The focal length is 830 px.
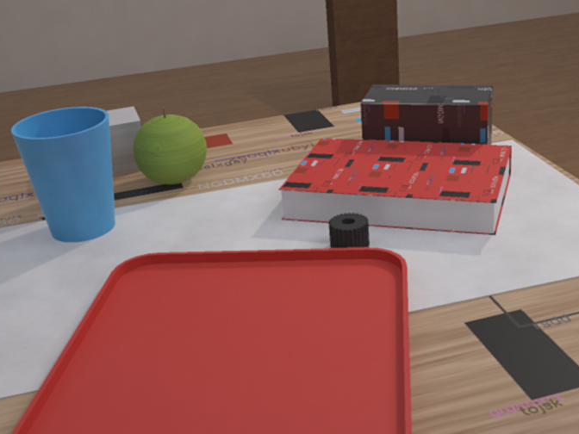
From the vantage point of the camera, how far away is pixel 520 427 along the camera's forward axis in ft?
1.638

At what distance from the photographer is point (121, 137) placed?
922 millimetres

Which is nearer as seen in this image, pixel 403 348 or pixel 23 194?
pixel 403 348

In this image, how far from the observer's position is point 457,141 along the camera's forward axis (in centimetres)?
84.8

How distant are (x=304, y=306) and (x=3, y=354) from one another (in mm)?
228

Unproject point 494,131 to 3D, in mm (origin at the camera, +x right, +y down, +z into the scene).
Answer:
(240, -100, 957)

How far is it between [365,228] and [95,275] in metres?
0.238

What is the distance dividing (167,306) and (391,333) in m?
0.182

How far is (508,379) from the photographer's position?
1.779 ft

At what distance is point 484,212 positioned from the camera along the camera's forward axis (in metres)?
0.718

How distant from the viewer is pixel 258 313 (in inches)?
25.05

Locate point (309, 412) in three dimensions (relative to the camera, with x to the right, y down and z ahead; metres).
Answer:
(0.013, 0.124, 0.524)

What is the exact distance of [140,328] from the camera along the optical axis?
24.86 inches

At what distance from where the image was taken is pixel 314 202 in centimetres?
77.1

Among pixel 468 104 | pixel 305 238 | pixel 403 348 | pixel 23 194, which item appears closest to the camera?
pixel 403 348

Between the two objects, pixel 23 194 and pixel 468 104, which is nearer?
pixel 468 104

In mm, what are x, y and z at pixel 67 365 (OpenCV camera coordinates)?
(-159, 107, 595)

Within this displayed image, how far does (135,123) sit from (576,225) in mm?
480

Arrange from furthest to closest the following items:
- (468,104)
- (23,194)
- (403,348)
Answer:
(23,194), (468,104), (403,348)

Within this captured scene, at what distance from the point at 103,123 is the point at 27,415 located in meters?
0.306

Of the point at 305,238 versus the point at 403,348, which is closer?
the point at 403,348

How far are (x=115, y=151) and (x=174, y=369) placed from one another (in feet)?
1.335

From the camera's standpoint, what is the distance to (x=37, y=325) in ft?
2.146
